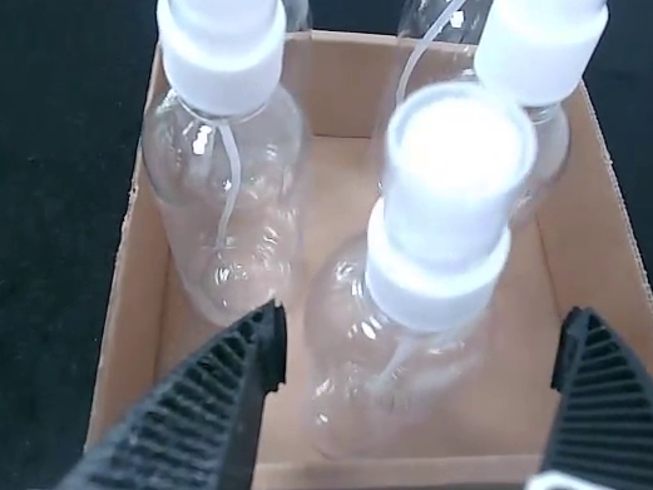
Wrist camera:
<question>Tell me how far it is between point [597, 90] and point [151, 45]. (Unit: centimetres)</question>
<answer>21.6 centimetres</answer>
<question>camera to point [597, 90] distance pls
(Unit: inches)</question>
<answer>10.9 inches</answer>
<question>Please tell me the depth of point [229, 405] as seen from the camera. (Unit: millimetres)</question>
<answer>100 millimetres</answer>
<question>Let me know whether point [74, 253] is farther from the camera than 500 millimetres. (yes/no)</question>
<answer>no</answer>
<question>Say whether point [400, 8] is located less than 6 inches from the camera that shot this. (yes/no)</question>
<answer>no</answer>
